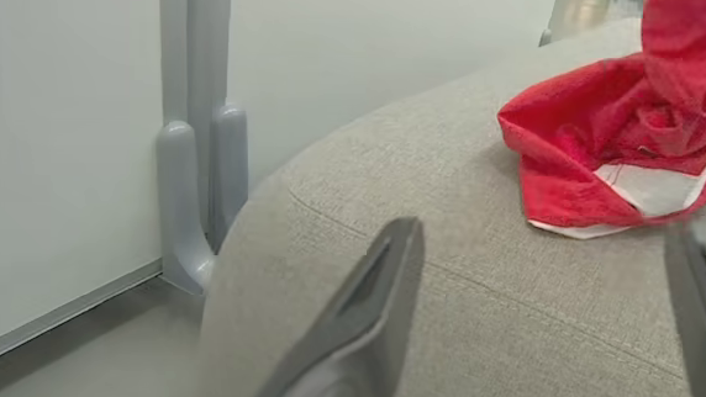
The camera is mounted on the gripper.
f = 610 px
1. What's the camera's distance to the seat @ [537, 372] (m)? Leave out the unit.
0.309
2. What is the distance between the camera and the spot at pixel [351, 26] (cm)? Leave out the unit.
83.0
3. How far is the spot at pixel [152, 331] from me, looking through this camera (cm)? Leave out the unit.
74.3
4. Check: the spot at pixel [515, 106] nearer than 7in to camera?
No.
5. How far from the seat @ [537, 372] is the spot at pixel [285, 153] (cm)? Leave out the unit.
57.3
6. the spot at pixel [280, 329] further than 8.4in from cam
Yes.
